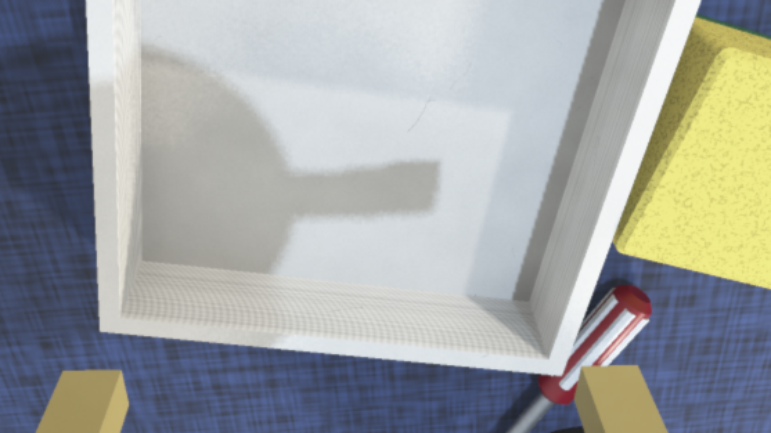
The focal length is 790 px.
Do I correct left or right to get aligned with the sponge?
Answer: right
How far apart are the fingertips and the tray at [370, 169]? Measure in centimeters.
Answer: 11.0cm
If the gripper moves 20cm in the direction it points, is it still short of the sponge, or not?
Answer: nope
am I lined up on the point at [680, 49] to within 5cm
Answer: nope
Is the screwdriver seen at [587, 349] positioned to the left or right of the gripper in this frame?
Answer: right
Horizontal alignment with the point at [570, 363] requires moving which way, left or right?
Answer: right
